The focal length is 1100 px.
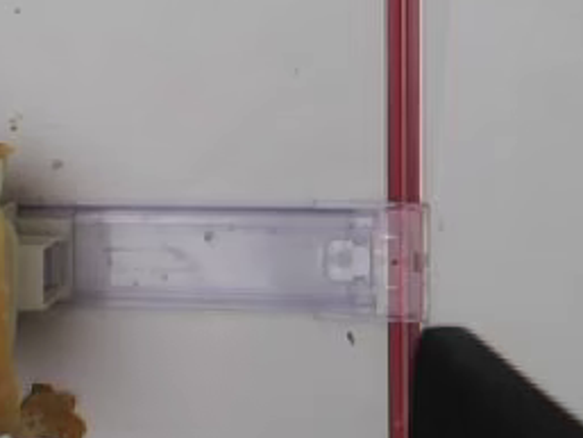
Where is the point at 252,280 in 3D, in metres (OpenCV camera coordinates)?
(-0.013, 0.020, 0.373)

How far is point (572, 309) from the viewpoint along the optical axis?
37.4cm

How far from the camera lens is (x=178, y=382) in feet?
1.237

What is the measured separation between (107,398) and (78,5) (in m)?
0.133

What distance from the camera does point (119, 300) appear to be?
374 millimetres

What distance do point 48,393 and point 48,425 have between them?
0.011 m

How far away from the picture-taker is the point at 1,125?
0.367 m

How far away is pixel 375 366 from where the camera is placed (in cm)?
37.6

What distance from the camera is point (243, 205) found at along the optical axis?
370 millimetres

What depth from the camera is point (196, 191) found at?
1.213 feet

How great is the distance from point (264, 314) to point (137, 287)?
0.043 m

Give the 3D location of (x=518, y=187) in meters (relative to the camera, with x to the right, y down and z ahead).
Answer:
(0.072, -0.011, 0.369)

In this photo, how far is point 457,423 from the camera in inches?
4.12

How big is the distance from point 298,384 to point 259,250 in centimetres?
4.6

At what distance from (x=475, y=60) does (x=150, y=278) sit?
0.419ft

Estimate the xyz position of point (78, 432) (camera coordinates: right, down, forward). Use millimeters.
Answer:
(-72, 72, 379)

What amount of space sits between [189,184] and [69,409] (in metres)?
0.087

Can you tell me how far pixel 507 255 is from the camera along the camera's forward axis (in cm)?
37.2
